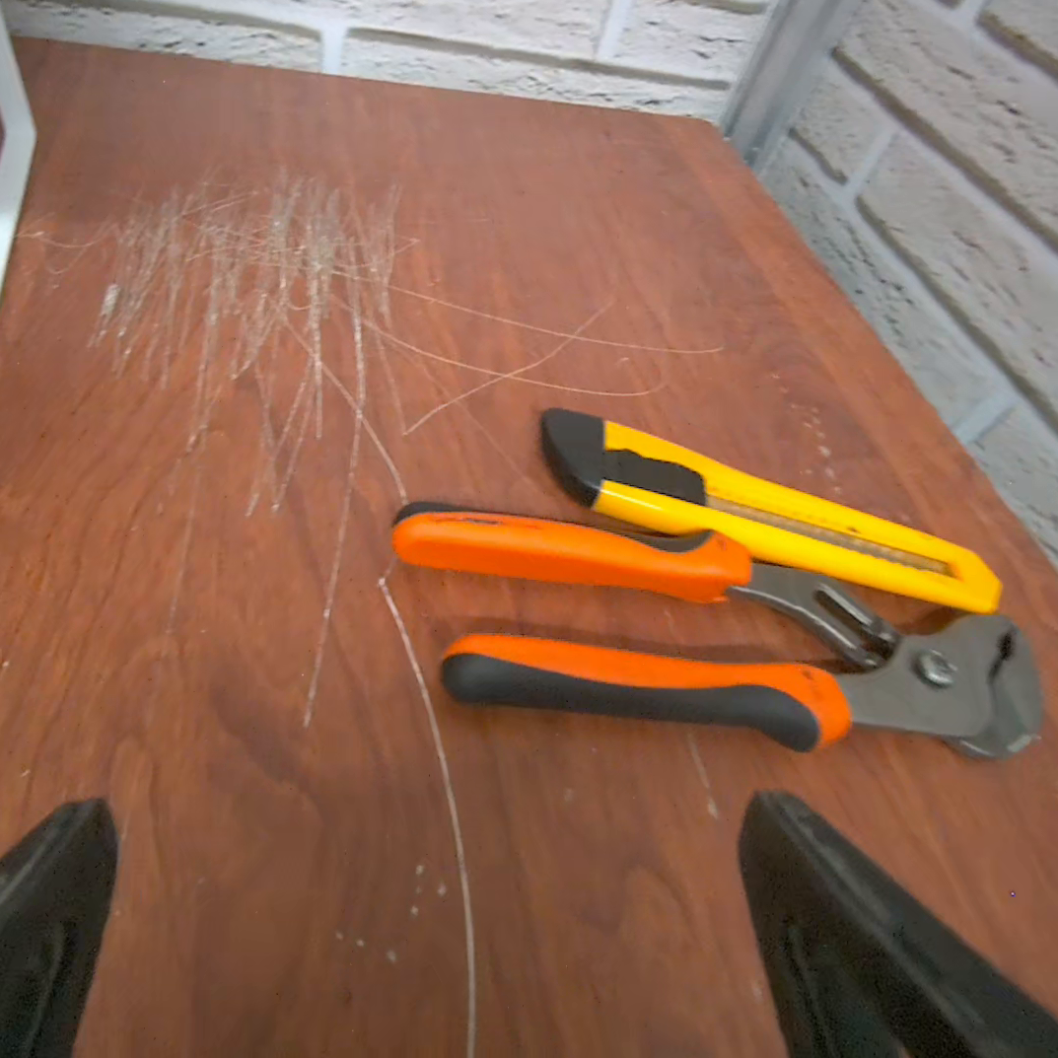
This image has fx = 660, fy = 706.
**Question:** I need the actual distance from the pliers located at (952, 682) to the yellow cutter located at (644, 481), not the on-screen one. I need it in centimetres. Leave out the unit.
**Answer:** 10.5

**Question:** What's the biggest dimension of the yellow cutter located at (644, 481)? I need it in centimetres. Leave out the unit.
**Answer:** 16.3

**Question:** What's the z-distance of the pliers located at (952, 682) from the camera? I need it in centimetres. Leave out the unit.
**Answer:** 19.9

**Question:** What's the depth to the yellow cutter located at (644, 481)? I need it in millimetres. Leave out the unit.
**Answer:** 217

